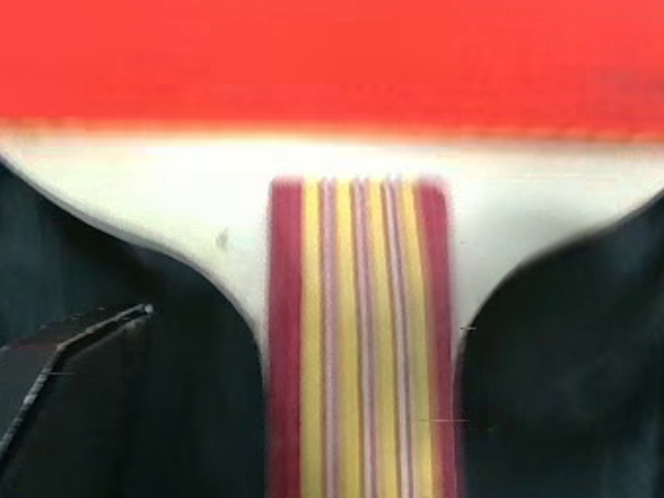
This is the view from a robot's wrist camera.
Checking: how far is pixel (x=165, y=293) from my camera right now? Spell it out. Eleven centimetres
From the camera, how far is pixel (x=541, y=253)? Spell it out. Ten centimetres
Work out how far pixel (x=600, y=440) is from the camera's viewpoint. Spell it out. Ten centimetres
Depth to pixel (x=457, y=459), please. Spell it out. Ten centimetres
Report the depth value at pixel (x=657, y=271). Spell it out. Twelve centimetres
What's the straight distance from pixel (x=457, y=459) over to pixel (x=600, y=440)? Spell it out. Two centimetres
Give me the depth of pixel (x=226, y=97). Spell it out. Ten centimetres
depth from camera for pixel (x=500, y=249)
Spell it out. Ten centimetres
